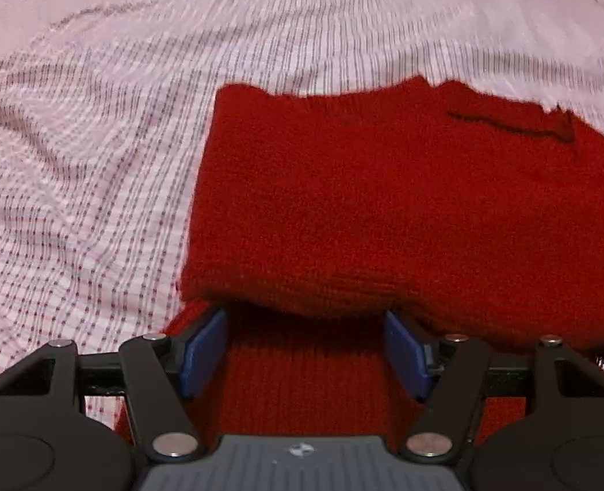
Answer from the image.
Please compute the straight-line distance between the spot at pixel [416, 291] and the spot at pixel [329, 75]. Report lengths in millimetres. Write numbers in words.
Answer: two hundred twenty-five millimetres
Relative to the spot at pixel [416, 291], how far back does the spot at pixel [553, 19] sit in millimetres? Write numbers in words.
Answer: three hundred seventy-three millimetres
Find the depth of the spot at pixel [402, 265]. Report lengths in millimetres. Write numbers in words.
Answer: one hundred sixty-six millimetres
